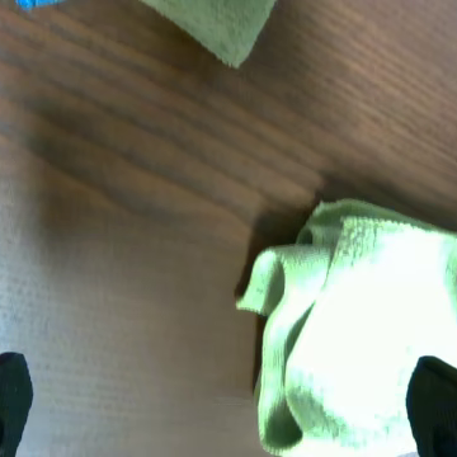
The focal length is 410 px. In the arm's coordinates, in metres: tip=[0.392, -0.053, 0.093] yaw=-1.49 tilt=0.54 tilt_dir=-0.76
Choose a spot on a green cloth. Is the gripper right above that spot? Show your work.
Green cloth: at (377, 296)
Going straight down, the gripper lands at: (120, 279)
Offset right in the image ≈ 0.118 m
Offset up in the image ≈ -0.010 m
Image right, in the arm's axes = (cos(yaw), sin(yaw)) = (cos(-1.49), sin(-1.49)) = (0.081, -0.997)
Image up, in the arm's axes = (-sin(yaw), cos(yaw)) = (0.997, 0.081)
Move = offset right × image right + offset up × image up = 0.118 × (0.081, -0.997) + (-0.010) × (0.997, 0.081) = (0.000, -0.118) m
New position = tip + move = (0.392, -0.053) + (0.000, -0.118) = (0.392, -0.171) m
Distance to move = √(0.000² + (-0.118)²) = 0.118 m
Lined up (within 0.02 m)? 0.118 ≥ 0.02, so no
